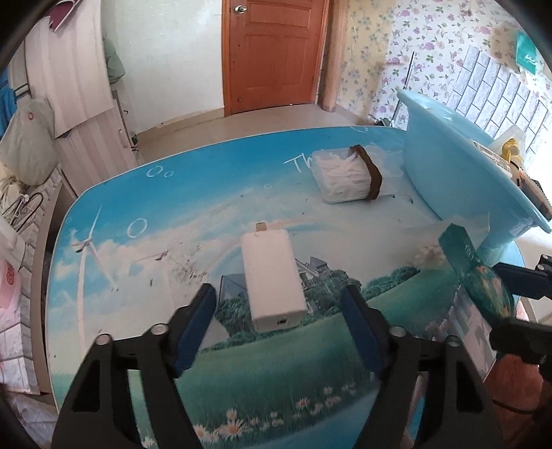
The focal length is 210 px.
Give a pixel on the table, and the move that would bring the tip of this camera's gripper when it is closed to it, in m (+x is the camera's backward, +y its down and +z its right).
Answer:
[138,221], offset (-0.024, -0.042, -0.118)

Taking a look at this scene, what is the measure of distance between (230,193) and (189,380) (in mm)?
145

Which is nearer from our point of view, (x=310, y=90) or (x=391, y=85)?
(x=391, y=85)

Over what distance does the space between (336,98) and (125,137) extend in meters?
1.64

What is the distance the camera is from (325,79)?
56.93 inches

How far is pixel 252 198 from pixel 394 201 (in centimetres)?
13.6

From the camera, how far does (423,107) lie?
0.12m

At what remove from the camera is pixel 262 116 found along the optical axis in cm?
143.7

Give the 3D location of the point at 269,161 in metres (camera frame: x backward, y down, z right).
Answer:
(-0.209, -0.071, -0.007)

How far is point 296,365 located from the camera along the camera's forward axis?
0.322 ft

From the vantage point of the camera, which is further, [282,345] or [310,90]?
[310,90]

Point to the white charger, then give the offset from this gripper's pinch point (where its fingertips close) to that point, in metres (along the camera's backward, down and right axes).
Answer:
(272, 280), offset (0.036, -0.012, -0.001)

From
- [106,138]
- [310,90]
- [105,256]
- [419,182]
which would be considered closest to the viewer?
[105,256]

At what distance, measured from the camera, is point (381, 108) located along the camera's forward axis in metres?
1.24

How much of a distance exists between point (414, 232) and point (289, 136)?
18.0 centimetres

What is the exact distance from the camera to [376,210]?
0.17 m

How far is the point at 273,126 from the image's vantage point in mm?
1343

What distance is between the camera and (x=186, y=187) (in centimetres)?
18.1

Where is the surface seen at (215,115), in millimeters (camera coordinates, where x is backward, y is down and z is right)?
(-1369, -850, -447)
